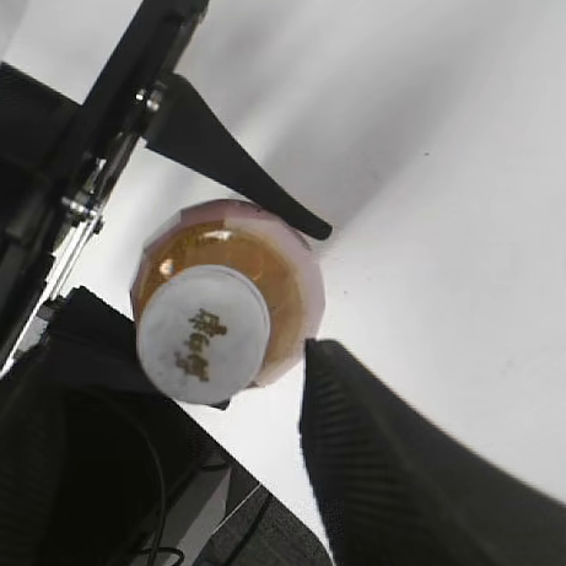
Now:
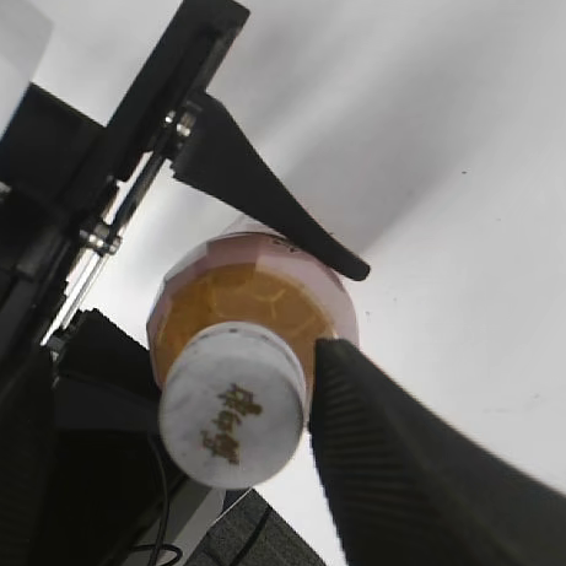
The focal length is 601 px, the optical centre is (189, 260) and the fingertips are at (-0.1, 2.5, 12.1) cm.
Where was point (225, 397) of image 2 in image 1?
[195, 320]
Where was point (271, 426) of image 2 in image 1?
[236, 344]
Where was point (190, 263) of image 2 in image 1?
[166, 230]
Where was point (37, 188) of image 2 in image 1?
[21, 157]
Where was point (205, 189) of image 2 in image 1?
[175, 158]
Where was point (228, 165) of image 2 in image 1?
[195, 134]
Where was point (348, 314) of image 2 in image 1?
[311, 268]
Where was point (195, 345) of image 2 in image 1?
[168, 282]
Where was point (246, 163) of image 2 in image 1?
[211, 132]
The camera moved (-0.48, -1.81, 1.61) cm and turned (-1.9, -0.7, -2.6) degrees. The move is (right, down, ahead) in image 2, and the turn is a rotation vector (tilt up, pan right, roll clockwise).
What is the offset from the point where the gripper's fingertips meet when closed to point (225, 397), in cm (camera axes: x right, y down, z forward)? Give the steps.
Match in image 1: (195, 320)
Lens distortion: small
Without the rotation = (195, 320) rotated by (1.9, 0.7, 2.6) degrees = (200, 300)
Parallax in y = 300 - 397 = -97 px
Pixels from centre = 300 - 260 = 40 px
Depth = (focal length * move down - pixels from centre * move ahead) / parallax = (601 * (-1.81) - 40 * 1.61) / (-97) = (-1087.81 - 64.4) / (-97) = -1152.21 / (-97) = 11.9 cm
Right of the camera = (x - centre x) * depth / focal length = (225 - 189) * 11.9 / 601 = 0.7 cm
Down from the camera = (y - centre y) * depth / focal length = (397 - 260) * 11.9 / 601 = 2.7 cm
Offset = (right, down, depth) - fingertips = (0.7, 2.7, 11.9) - (-0.1, 2.5, 12.1) = (0.8, 0.2, -0.2) cm
Between the fingers? yes
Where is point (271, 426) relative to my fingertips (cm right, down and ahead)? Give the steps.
Match in image 1: (236, 344)
Lens distortion: small
Without the rotation = (236, 344) rotated by (1.9, 0.7, 2.6) degrees = (240, 326)
Parallax in y = 326 - 426 = -100 px
Pixels from centre = 326 - 260 = 66 px
Depth = (focal length * move down - pixels from centre * move ahead) / parallax = (601 * (-1.81) - 66 * 1.61) / (-100) = (-1087.81 - 106.26) / (-100) = -1194.07 / (-100) = 11.9 cm
Right of the camera = (x - centre x) * depth / focal length = (271 - 189) * 11.9 / 601 = 1.6 cm
Down from the camera = (y - centre y) * depth / focal length = (426 - 260) * 11.9 / 601 = 3.3 cm
Offset = (right, down, depth) - fingertips = (1.6, 3.3, 11.9) - (-0.1, 2.5, 12.1) = (1.7, 0.8, -0.2) cm
Between the fingers? yes
